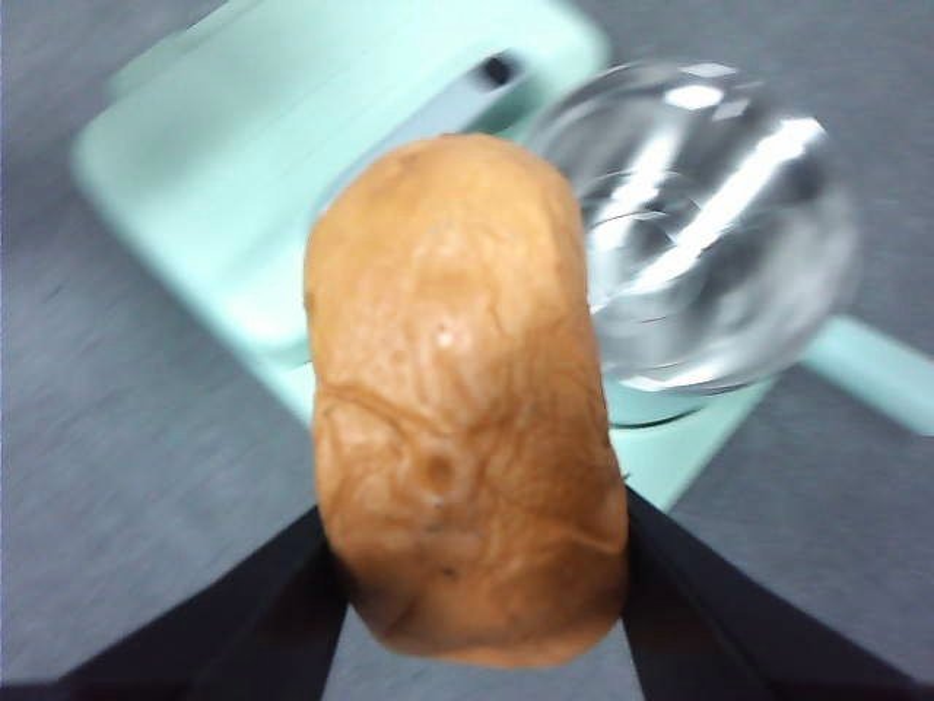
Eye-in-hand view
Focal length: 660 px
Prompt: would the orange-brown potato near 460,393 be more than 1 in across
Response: yes

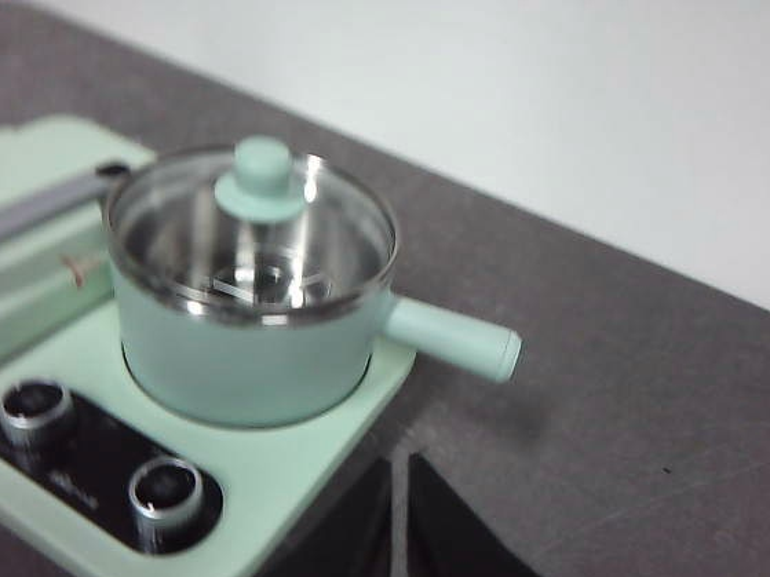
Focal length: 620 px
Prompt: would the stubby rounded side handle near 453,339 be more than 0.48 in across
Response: yes

